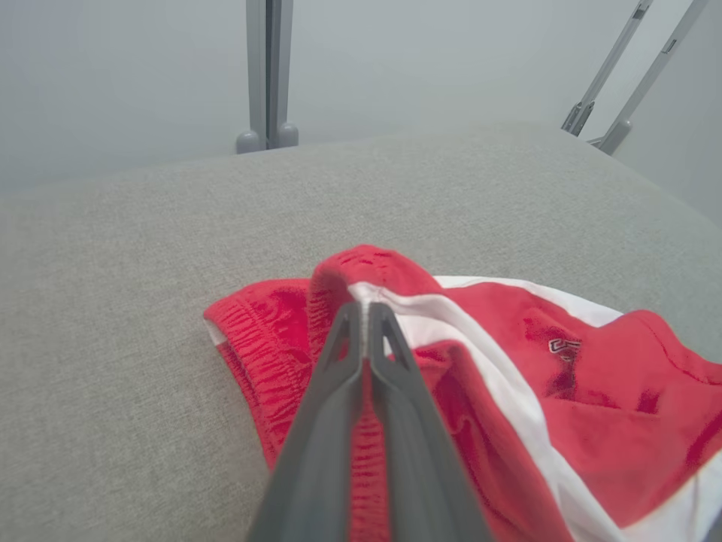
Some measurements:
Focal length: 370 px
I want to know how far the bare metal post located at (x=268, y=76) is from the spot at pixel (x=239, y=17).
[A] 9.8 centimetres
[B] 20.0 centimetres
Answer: [A]
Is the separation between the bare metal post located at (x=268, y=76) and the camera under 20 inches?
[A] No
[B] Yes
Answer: [A]
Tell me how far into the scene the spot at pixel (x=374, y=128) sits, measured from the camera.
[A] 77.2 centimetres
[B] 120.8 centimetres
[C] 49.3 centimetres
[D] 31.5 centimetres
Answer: [A]
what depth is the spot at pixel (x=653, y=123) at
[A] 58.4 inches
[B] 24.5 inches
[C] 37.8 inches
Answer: [C]
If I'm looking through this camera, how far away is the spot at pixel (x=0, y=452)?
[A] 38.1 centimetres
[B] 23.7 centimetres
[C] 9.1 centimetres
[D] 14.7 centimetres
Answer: [D]
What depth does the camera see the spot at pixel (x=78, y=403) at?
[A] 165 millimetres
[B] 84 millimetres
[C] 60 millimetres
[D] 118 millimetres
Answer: [A]
